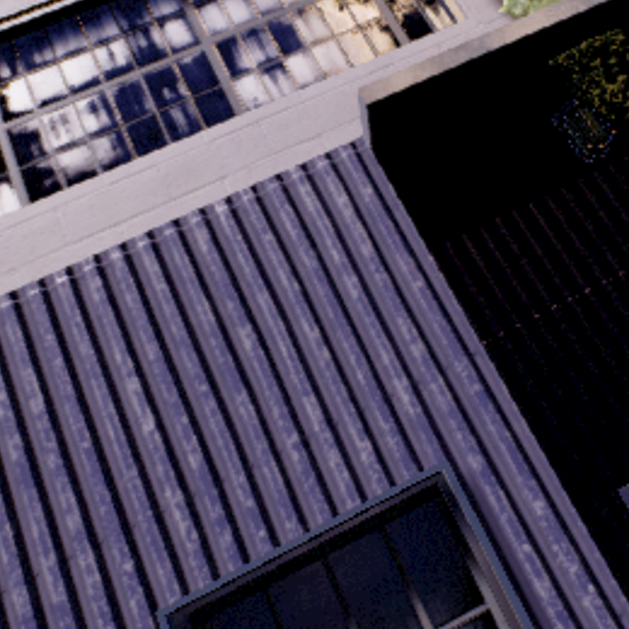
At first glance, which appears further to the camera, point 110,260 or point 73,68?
point 73,68

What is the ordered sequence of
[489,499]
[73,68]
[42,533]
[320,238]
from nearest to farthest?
[489,499] → [42,533] → [320,238] → [73,68]

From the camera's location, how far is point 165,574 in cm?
407

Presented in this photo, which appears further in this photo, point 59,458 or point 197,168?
point 197,168

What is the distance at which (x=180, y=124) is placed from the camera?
510 centimetres

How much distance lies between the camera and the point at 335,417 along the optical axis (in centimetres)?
420

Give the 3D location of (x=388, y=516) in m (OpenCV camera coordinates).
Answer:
(0.40, 1.04, 4.15)

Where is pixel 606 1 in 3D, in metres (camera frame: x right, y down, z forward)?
(1.72, -1.85, 4.26)

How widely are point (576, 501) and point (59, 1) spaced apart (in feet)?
17.1

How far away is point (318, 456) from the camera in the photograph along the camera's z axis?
414cm

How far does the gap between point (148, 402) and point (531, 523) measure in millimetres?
2102

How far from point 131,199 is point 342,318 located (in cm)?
151

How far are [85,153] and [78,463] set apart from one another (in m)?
2.00

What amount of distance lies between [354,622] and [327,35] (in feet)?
12.0

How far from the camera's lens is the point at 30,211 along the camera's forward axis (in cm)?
485

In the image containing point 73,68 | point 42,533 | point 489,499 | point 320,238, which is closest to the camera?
point 489,499

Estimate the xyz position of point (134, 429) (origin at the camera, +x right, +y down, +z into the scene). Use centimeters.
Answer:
(-94, 59, 432)

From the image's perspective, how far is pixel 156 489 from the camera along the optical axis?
166 inches

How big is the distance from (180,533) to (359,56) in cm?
315

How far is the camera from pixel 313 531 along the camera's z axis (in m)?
3.98

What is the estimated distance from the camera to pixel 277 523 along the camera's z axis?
4.07m

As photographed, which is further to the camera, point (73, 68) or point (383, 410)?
point (73, 68)

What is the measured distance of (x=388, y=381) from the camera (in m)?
4.22
